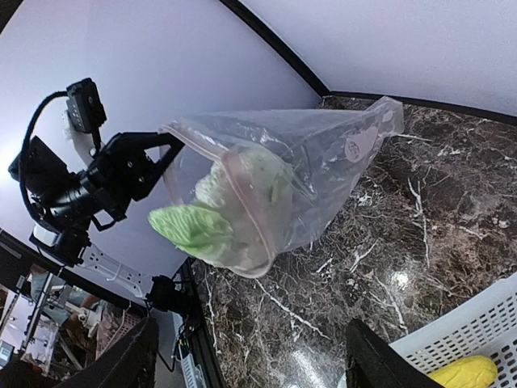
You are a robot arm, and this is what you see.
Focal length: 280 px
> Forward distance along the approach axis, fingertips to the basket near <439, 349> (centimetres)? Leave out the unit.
5.5
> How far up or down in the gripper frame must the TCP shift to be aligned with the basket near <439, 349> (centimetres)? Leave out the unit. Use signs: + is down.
+14.0
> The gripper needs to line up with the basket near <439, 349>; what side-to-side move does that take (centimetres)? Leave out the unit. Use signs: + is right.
+18.8
